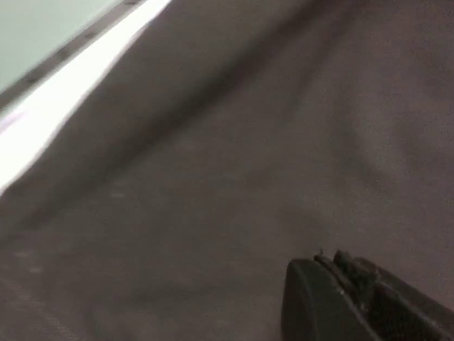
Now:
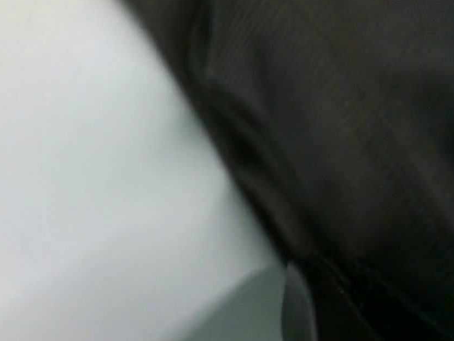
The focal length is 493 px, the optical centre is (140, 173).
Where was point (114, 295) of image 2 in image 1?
out of view
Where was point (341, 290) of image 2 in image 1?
on the gripper
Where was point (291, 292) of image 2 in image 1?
on the gripper
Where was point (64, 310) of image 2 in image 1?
out of view
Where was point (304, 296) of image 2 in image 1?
on the gripper
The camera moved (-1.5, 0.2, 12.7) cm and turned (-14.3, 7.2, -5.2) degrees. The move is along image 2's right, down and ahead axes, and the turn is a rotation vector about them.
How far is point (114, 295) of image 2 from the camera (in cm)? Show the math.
Same point in image 1: out of view, so can't triangulate
Depth by eye ~ 13.4 cm
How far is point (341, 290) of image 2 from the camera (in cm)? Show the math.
Same point in image 1: it moves with the camera, so can't triangulate
Depth by eye ~ 10.0 cm
